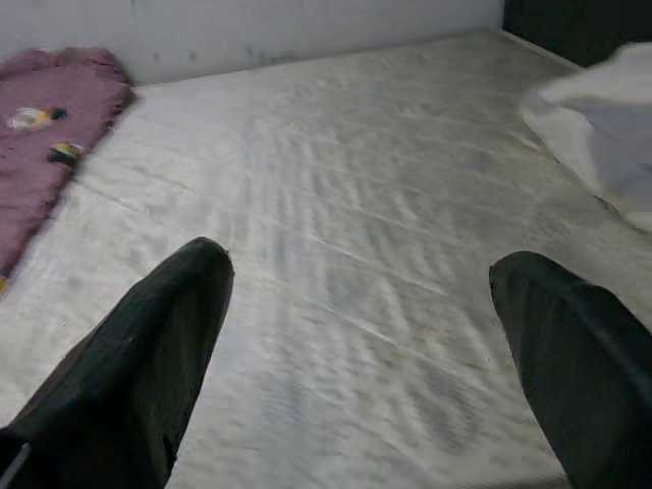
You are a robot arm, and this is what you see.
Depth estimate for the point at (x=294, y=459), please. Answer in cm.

38.2 centimetres

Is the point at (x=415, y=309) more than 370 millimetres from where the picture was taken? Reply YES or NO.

YES

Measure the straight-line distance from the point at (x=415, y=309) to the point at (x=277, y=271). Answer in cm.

19.7 centimetres

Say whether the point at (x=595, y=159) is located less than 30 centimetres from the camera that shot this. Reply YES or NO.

NO

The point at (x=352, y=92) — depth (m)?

1.094 metres

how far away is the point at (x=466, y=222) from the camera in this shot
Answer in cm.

61.9 centimetres

